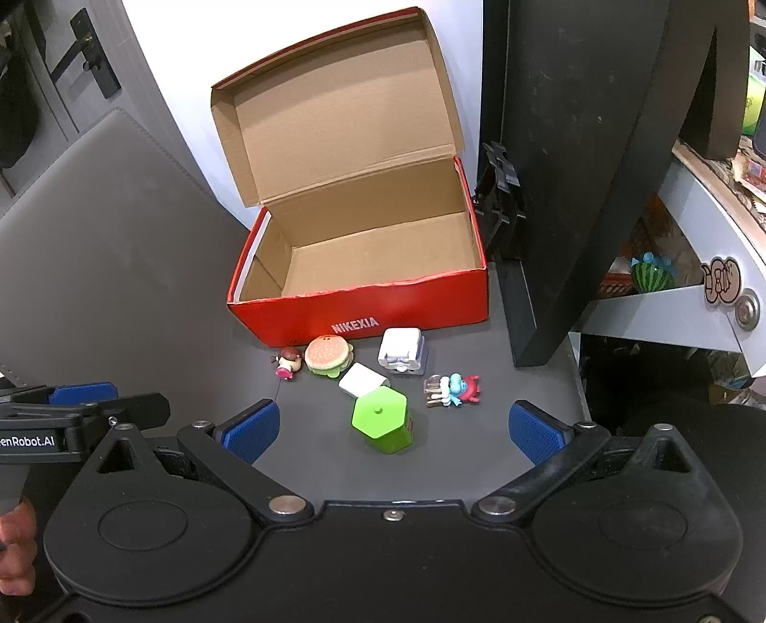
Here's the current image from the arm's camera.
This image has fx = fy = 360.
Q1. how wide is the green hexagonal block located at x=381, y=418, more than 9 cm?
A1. nope

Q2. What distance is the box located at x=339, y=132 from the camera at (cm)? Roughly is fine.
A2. 43 cm

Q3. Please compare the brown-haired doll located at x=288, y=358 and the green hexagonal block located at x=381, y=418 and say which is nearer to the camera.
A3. the green hexagonal block

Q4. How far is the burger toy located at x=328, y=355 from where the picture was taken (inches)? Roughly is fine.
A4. 16 in

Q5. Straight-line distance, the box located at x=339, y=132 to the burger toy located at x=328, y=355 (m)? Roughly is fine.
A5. 0.30 m

